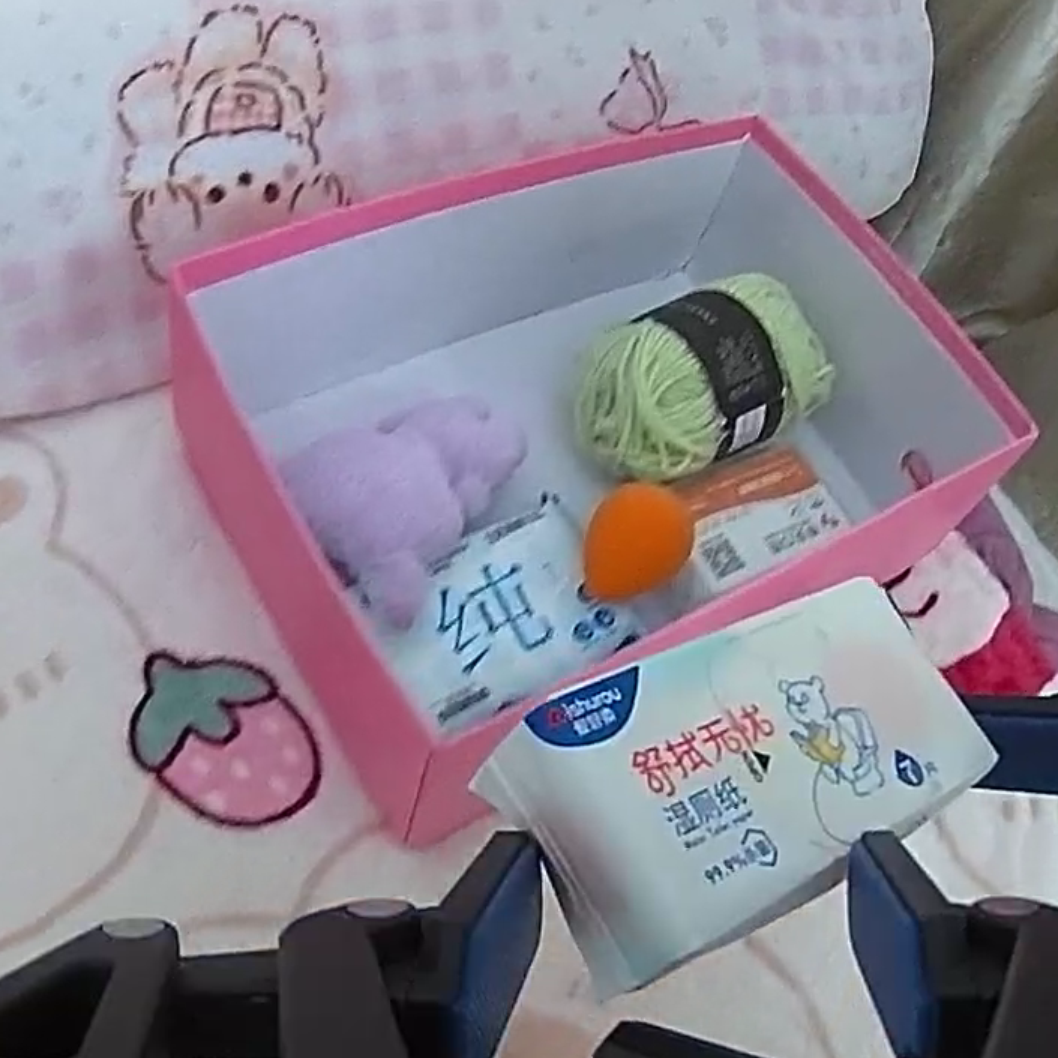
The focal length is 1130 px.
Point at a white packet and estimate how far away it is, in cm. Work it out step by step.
Position in the image: (691, 791)
Opposite edges: (666, 650), (807, 899)
Apparent size = √((807 - 666)² + (899 - 650)²) = 286 px
Physical size ≈ 4.0 cm
Depth = focal length × physical size / apparent size = 1130 × 4.0 / 286 = 15.8 cm
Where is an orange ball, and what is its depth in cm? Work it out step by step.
Position in the image: (641, 533)
Opposite edges: (638, 482), (638, 595)
Apparent size = 595 - 482 = 113 px
Physical size ≈ 4.3 cm
Depth = focal length × physical size / apparent size = 1130 × 4.3 / 113 = 43.0 cm
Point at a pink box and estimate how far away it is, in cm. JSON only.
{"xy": [482, 282], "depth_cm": 48.2}
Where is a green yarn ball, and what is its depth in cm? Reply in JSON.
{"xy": [641, 411], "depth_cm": 44.1}
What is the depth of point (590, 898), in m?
0.14
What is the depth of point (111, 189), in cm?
38.9
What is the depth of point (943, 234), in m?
0.90
